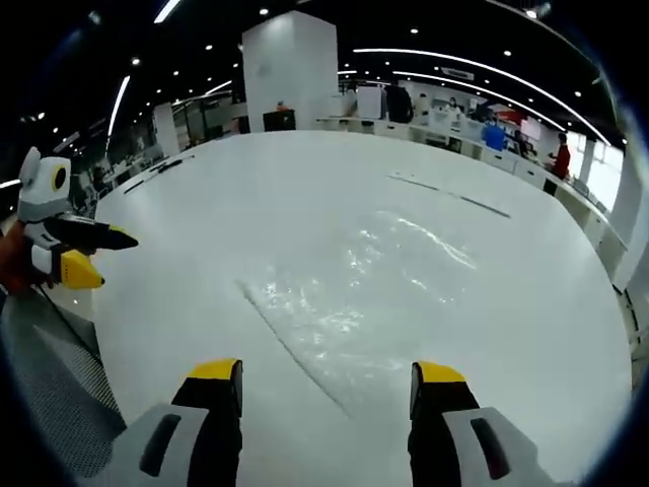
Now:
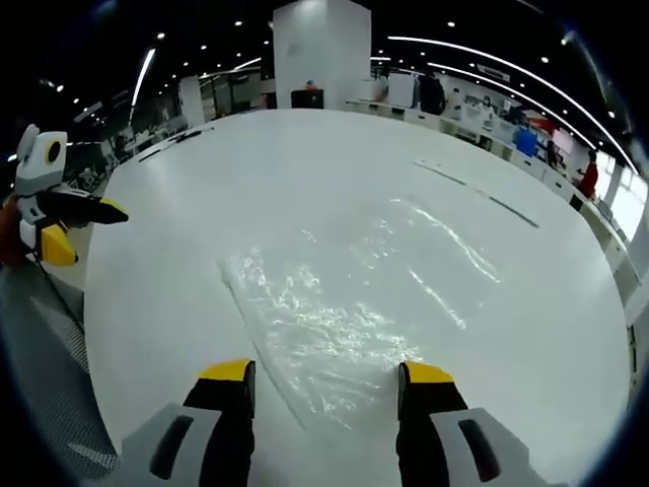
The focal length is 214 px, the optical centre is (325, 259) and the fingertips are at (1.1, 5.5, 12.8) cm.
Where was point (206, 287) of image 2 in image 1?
[227, 304]
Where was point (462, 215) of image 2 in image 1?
[439, 218]
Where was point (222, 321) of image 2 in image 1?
[249, 331]
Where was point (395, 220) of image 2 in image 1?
[379, 230]
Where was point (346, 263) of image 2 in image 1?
[341, 270]
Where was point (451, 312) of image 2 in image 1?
[439, 302]
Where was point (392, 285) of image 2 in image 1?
[385, 285]
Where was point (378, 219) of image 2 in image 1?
[362, 230]
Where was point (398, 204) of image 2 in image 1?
[379, 215]
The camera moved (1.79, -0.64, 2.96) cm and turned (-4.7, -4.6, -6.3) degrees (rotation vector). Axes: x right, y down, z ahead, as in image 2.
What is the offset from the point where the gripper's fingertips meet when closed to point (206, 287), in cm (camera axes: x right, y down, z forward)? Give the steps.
Same point in image 1: (227, 304)
Lens distortion: too large to triangulate
Depth ≈ 16.6 cm
Right of the camera ≈ -10.5 cm
Down from the camera ≈ 2.5 cm
From the fingertips = (right, down, depth) - fingertips = (-10.5, 2.5, 16.6) - (1.1, 5.5, 12.8) = (-11.6, -3.0, 3.8) cm
Between the fingers? no
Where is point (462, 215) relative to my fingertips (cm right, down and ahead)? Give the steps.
Same point in image 1: (439, 218)
Lens distortion: too large to triangulate
Depth ≈ 25.1 cm
Right of the camera ≈ 19.2 cm
Down from the camera ≈ -6.1 cm
From the fingertips = (right, down, depth) - fingertips = (19.2, -6.1, 25.1) - (1.1, 5.5, 12.8) = (18.1, -11.6, 12.3) cm
Between the fingers? no
